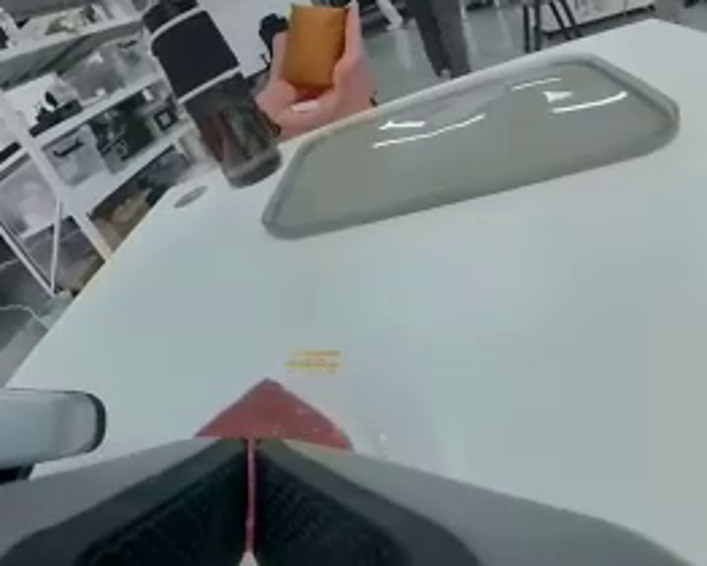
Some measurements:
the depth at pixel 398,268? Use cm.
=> Its depth is about 28 cm.
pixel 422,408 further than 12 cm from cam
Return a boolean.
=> True
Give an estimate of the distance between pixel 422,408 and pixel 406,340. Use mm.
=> My estimate is 45 mm.
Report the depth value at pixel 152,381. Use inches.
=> Estimated at 11 in.
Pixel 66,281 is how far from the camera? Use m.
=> I'd say 1.86 m.
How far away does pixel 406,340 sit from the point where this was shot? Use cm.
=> The depth is 23 cm.
